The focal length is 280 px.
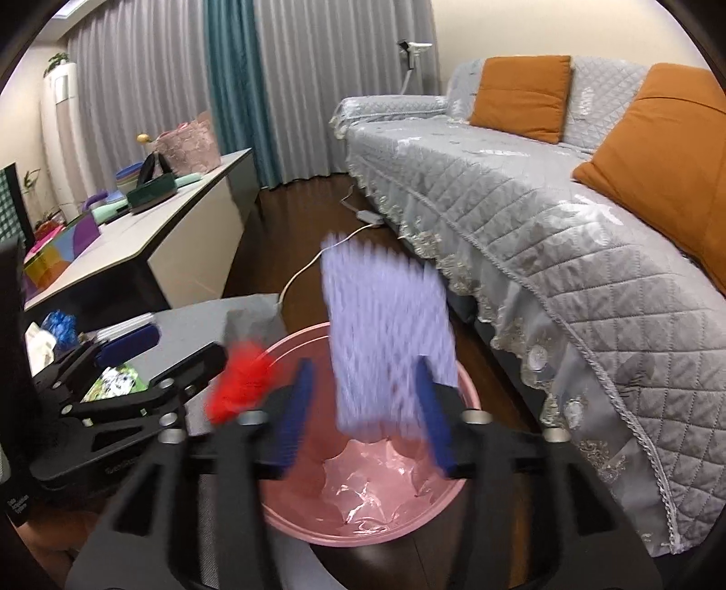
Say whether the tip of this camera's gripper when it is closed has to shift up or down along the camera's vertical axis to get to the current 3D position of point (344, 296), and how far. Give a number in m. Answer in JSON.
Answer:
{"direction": "up", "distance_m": 0.037}

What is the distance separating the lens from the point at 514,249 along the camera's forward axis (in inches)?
14.02

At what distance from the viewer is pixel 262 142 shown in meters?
1.682

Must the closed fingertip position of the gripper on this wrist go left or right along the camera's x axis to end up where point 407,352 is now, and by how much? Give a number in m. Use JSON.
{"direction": "right", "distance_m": 0.021}

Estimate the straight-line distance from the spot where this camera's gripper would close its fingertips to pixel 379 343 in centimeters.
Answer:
1.7

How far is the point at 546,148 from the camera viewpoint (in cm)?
58.1

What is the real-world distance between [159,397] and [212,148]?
923mm

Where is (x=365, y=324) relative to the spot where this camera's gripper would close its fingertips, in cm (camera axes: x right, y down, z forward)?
(0.0, -2.4, 0.6)

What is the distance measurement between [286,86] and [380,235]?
1.467 m

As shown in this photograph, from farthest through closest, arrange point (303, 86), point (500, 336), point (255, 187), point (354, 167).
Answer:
1. point (303, 86)
2. point (354, 167)
3. point (255, 187)
4. point (500, 336)

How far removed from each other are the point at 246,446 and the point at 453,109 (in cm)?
181.2

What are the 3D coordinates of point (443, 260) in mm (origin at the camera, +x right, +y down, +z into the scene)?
(177, -83, 592)

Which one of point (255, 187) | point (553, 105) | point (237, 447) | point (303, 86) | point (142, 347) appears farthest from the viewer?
point (303, 86)

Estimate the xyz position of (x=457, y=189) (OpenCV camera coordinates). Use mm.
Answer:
(178, -204, 476)

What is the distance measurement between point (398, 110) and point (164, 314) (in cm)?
160.1

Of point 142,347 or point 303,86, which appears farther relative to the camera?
point 303,86

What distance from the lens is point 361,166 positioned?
1.184 m

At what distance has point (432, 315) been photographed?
149 mm

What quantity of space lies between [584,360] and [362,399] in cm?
29.4

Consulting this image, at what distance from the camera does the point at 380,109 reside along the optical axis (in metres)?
1.333

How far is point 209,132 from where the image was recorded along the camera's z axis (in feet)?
2.265

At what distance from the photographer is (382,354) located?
0.131 meters

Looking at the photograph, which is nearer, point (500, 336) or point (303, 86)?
point (500, 336)

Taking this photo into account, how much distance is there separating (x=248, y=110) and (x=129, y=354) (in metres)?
2.070

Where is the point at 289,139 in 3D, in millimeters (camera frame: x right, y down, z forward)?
(-546, -1173, 1776)

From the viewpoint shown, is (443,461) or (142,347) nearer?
(443,461)

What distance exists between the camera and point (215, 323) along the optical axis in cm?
30.3
